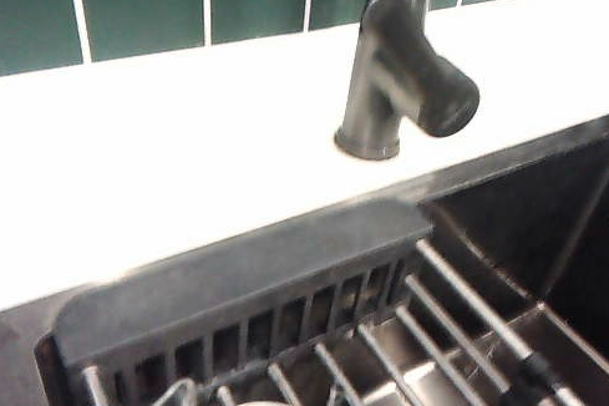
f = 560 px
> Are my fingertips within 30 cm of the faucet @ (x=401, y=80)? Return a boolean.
True
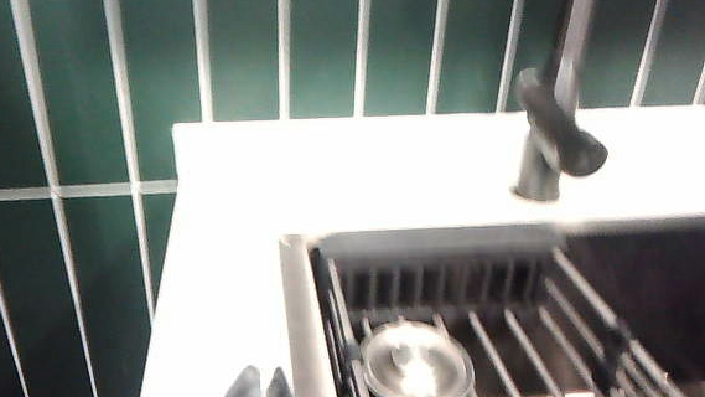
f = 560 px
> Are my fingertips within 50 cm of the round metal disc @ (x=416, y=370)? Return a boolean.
True
